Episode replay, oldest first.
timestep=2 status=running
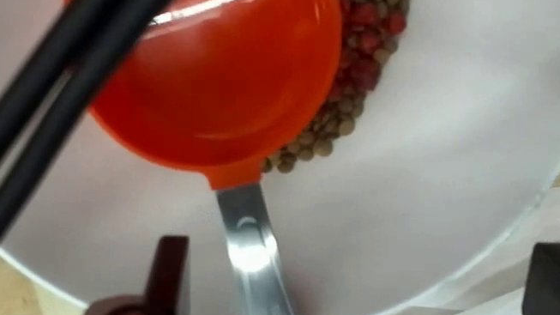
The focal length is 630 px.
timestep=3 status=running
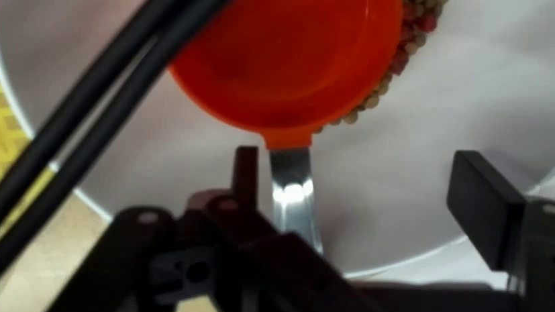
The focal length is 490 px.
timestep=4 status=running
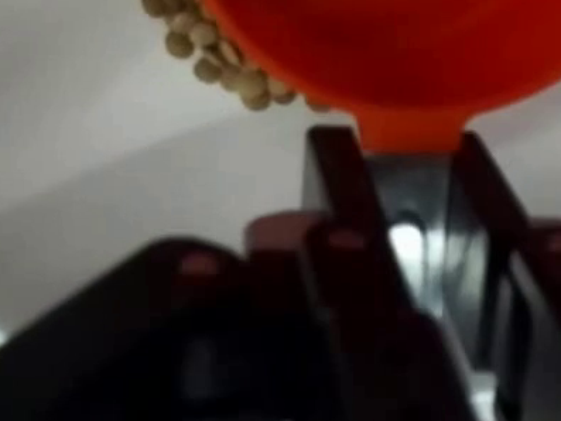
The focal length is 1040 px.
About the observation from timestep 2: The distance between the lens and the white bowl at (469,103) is 19.9 centimeters.
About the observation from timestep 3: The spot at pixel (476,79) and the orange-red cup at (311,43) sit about 6.3 centimeters from each other.
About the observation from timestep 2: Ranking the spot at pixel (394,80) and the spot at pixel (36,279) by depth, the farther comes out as the spot at pixel (394,80).
